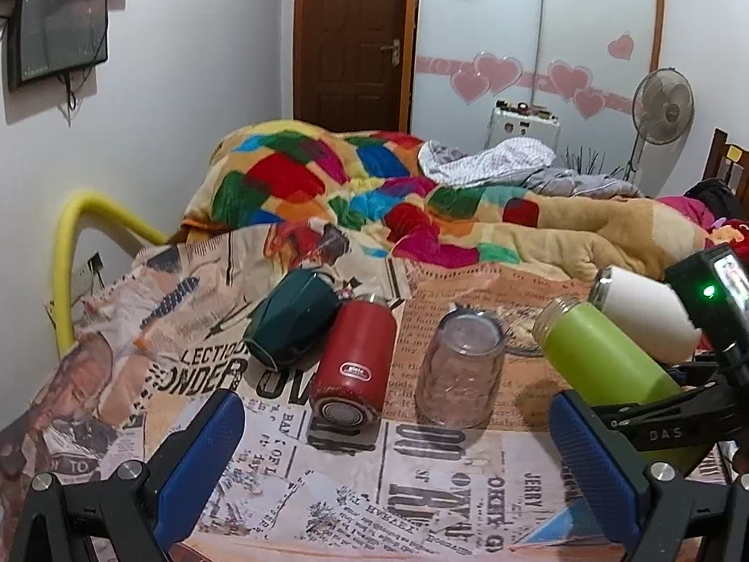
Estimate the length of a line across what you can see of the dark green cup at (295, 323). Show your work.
Actual span ≈ 6.3 cm
Endpoints: (267, 296), (315, 343)
Apparent span = √((315 - 267)² + (343 - 296)²) = 67 px
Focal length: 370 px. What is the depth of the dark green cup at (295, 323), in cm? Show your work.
Distance = focal length · actual span / apparent span = 370 · 6.3 / 67 = 34.8 cm
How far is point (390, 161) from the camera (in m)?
1.01
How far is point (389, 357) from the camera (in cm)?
31.2
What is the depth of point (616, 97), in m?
1.71
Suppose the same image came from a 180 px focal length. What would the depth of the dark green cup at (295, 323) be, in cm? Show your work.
Distance = focal length · actual span / apparent span = 180 · 6.3 / 67 = 16.9 cm
